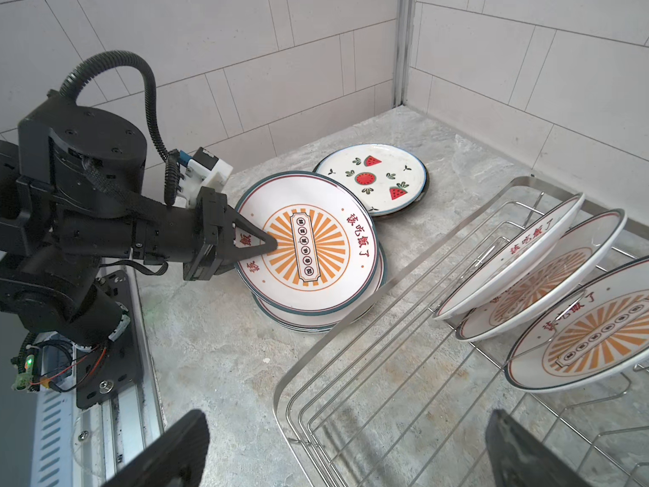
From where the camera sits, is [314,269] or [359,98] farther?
[359,98]

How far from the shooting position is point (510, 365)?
0.287 metres

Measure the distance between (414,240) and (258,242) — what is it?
0.248 metres

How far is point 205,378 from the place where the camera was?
0.356m

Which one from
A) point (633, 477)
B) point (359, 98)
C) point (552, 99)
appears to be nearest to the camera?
point (633, 477)

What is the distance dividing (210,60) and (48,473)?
62.5 centimetres

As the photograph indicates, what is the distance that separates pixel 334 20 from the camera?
0.652 meters

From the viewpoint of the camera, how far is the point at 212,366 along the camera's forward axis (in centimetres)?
36.5

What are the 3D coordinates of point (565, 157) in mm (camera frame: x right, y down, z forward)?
(448, -147, 516)

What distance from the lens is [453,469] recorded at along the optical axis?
0.260 meters

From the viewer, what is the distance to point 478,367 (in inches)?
12.57

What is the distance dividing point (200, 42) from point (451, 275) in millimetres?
586

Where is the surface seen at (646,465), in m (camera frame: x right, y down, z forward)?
(0.309, 0.197, 0.242)

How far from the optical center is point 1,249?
25.1 cm

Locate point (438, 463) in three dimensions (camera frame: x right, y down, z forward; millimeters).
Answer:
(115, 206, 265)

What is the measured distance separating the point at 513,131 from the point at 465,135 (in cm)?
10.8

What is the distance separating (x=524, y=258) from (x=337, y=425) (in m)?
0.242

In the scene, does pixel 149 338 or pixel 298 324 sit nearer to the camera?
pixel 298 324

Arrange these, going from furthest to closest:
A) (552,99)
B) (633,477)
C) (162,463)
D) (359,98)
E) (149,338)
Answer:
(359,98) > (552,99) > (149,338) > (633,477) > (162,463)

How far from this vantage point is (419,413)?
0.293 meters

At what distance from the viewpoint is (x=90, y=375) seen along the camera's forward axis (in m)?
0.363

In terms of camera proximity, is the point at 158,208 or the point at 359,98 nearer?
the point at 158,208

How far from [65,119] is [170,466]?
0.837 ft
